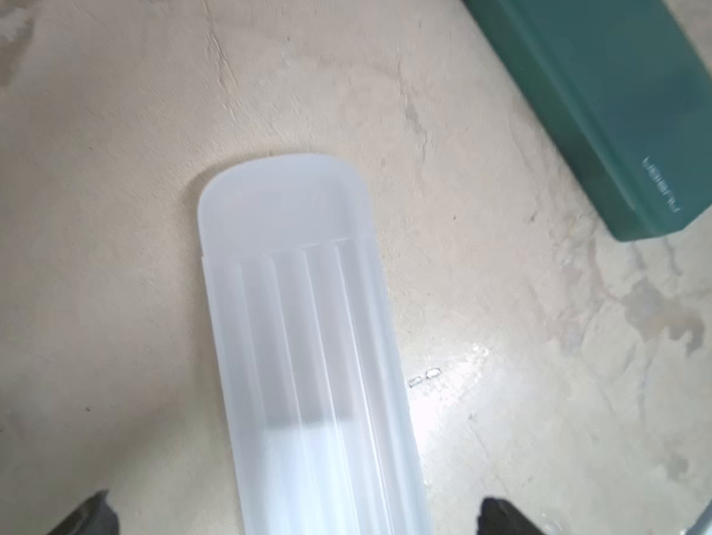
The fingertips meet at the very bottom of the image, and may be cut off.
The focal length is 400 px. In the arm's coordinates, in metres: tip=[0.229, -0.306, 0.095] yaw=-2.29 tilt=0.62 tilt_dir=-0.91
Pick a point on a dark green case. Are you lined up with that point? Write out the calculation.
Dark green case: at (577, 22)
Spot straight below the gripper: (277, 442)
Offset right in the picture ~ 0.143 m
Offset up in the picture ~ 0.183 m
Picture right, in the arm's axes = (cos(yaw), sin(yaw)) = (cos(-2.29), sin(-2.29)) = (-0.659, -0.752)
Picture up, in the arm's axes = (-sin(yaw), cos(yaw)) = (0.752, -0.659)
Move = offset right * picture right + offset up * picture up = 0.143 * (-0.659, -0.752) + 0.183 * (0.752, -0.659) = (0.043, -0.228) m
New position = tip + move = (0.229, -0.306) + (0.043, -0.228) = (0.272, -0.534) m
Length of the move = sqrt(0.043**2 + (-0.228)**2) = 0.232 m
Lined up (within 0.02 m)? 0.232 >= 0.02, so no
